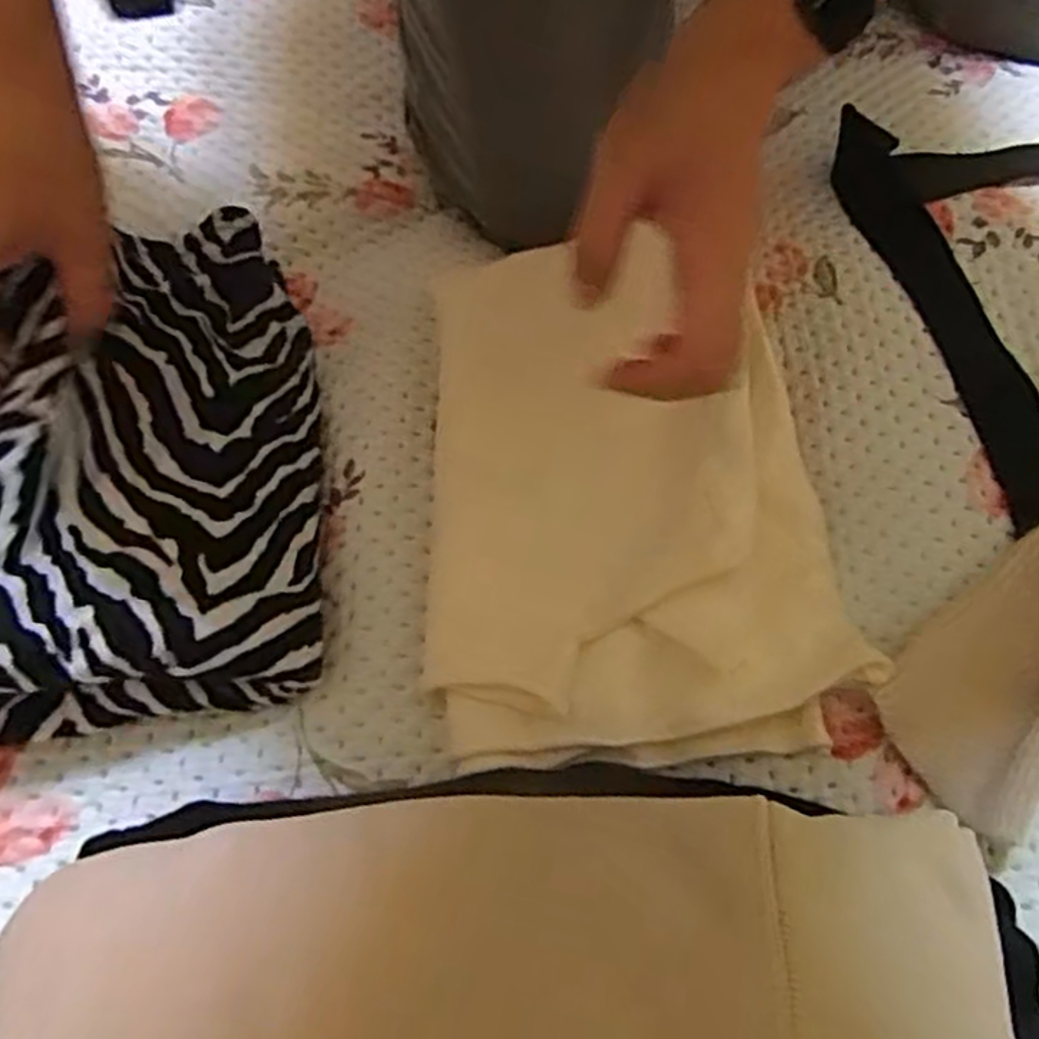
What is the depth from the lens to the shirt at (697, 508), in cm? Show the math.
Edge pixels: (646, 227), (646, 762)
Actual span parallel to the image plane ≈ 26.5 cm
Span in the image = 762 − 227 = 535 px
Focal length ≈ 910 px
Depth = focal length × actual span ÷ span in the image = 910 × 26.5 ÷ 535 = 45.1 cm
